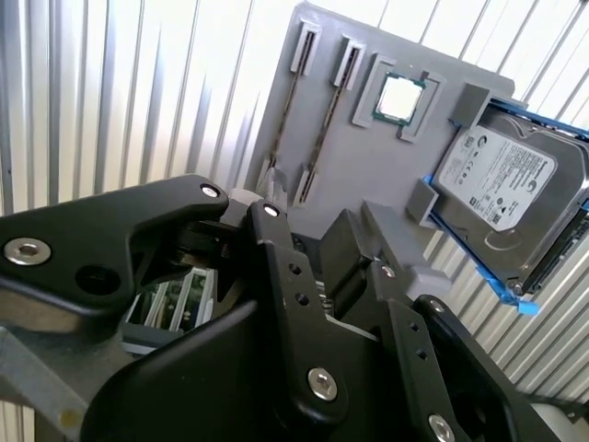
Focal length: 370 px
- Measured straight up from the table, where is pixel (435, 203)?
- About 3.2 centimetres
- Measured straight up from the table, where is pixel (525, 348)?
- About 0.0 centimetres
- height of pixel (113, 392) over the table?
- About 28.8 centimetres
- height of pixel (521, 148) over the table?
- About 8.5 centimetres
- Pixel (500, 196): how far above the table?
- About 9.3 centimetres
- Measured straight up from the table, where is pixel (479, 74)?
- About 0.0 centimetres
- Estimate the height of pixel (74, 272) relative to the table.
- About 27.2 centimetres
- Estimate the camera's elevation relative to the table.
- About 32.3 centimetres
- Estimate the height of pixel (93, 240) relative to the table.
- About 26.3 centimetres
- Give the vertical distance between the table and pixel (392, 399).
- About 27.8 centimetres
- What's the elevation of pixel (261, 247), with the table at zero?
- About 24.4 centimetres
